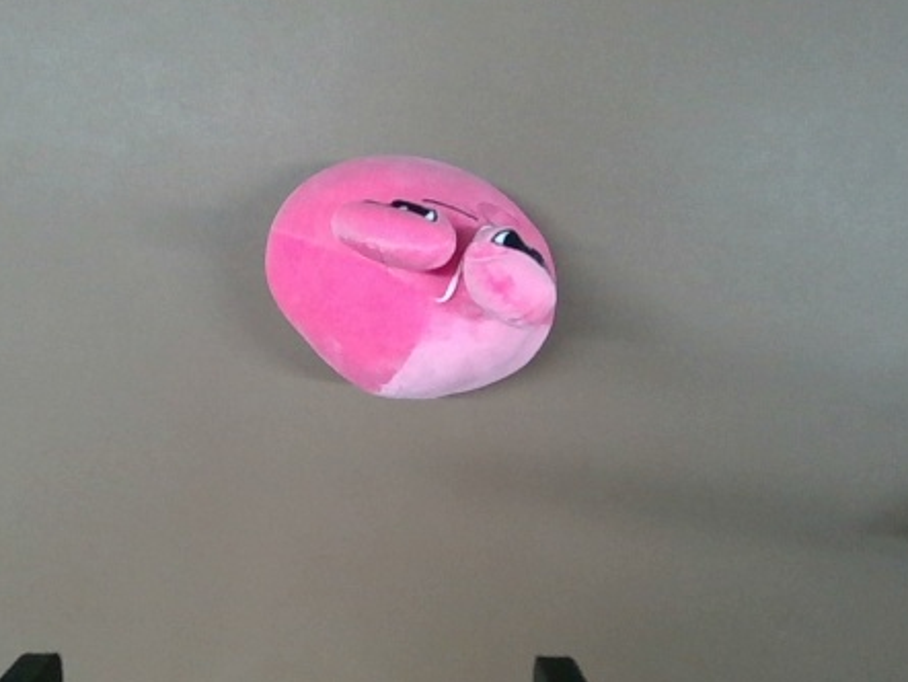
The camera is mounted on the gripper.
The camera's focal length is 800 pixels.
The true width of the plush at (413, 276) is 16.9 centimeters.
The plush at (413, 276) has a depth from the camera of 42.5 centimeters.
